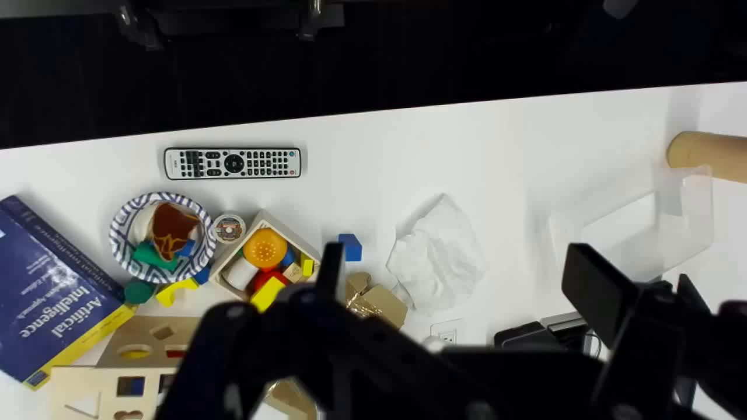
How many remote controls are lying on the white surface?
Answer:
One remote control.
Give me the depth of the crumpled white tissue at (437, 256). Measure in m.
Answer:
The distance between the lens and the crumpled white tissue at (437, 256) is 0.830 m.
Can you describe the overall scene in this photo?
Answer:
A white tabletop is seen from above, with a dark area behind it and black gripper parts blocking some of the lower view. On the left are a blue and yellow book, a patterned bowl holding a few items, a box of colourful pieces and a wooden shape toy, with a remote control above them. Further right are a crumpled white tissue, a clear plastic container and a brown cylindrical object at the edge.
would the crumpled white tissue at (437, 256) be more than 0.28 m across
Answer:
no
